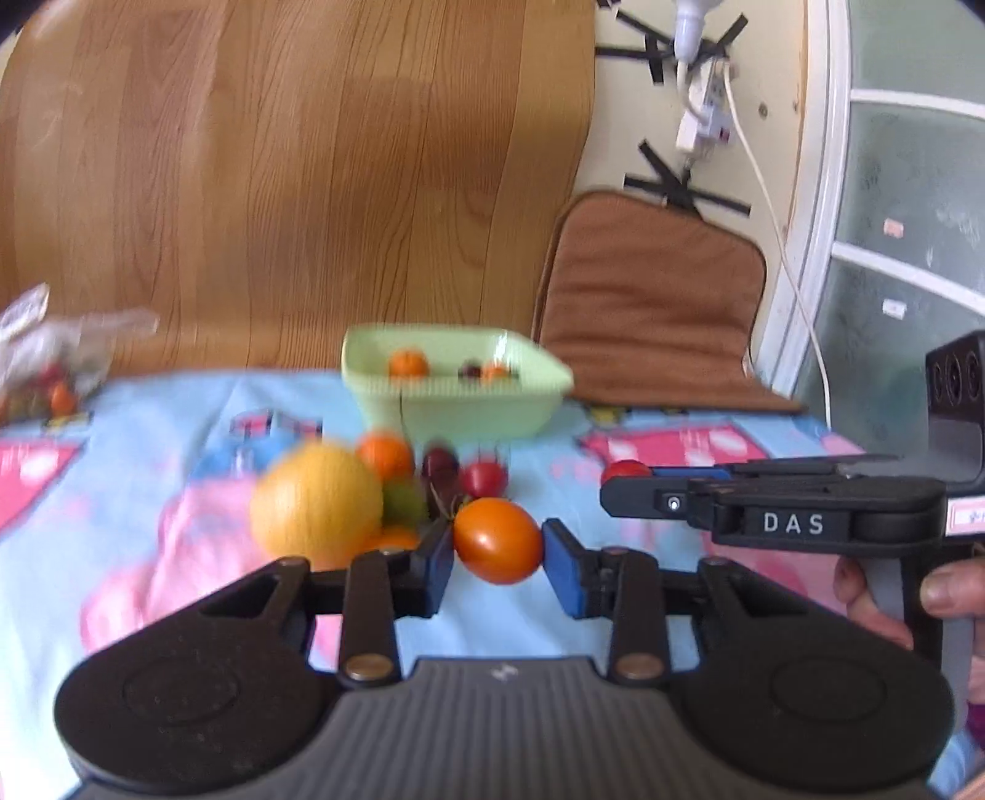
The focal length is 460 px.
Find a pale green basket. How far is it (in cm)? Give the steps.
Position in the image: (442, 407)
Endpoints: (344, 382), (572, 386)
Span in pixels = √((572 − 344)² + (386 − 382)²) = 228 px
True span ≈ 16.3 cm
Distance from the camera = focal length × true span / span in pixels = 460 × 16.3 / 228 = 32.9 cm
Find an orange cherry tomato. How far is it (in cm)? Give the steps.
Position in the image: (497, 540)
Endpoints: (498, 498), (498, 584)
Span in pixels = 584 − 498 = 86 px
True span ≈ 2.7 cm
Distance from the camera = focal length × true span / span in pixels = 460 × 2.7 / 86 = 14.4 cm
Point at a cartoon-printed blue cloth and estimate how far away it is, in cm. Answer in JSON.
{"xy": [124, 506], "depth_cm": 20.5}
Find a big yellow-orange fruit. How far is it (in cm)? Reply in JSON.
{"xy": [316, 506], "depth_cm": 17.8}
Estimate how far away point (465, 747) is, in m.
0.045
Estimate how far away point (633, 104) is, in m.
0.457
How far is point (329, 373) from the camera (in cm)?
44.6
